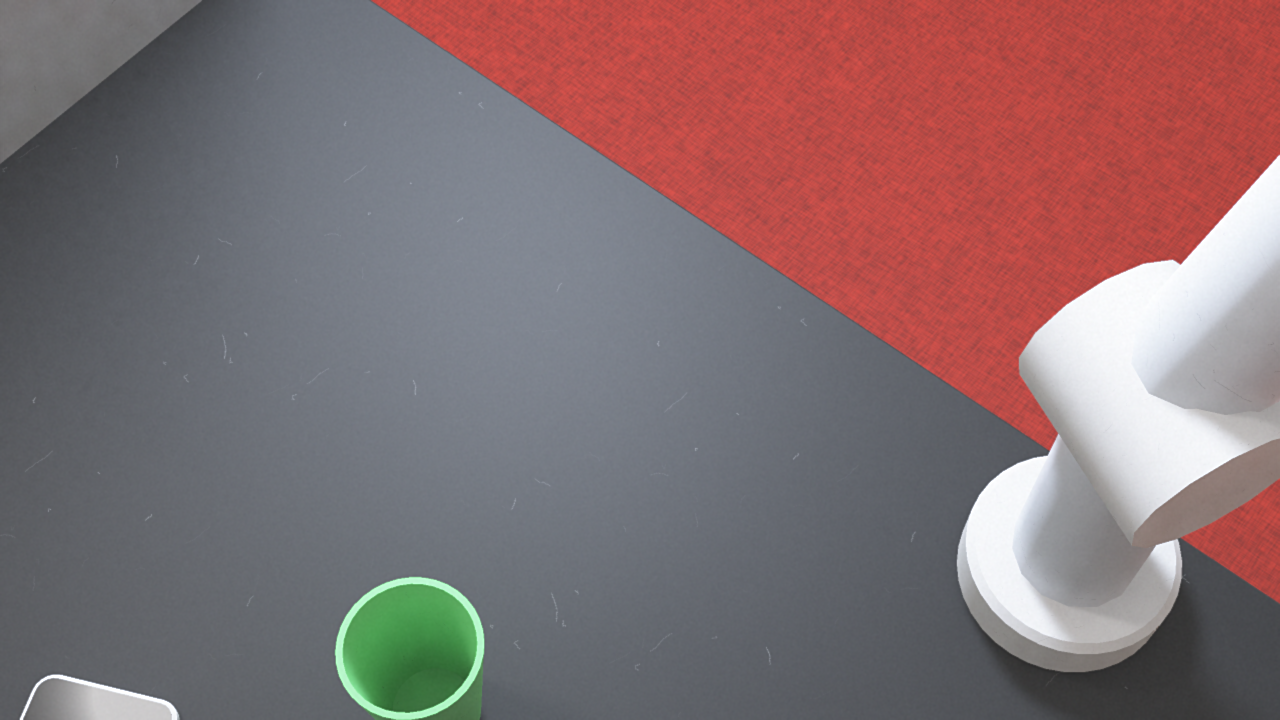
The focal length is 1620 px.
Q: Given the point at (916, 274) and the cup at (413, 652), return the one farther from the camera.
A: point at (916, 274)
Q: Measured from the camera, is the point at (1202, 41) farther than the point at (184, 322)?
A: yep
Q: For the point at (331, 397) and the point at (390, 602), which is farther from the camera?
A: point at (331, 397)
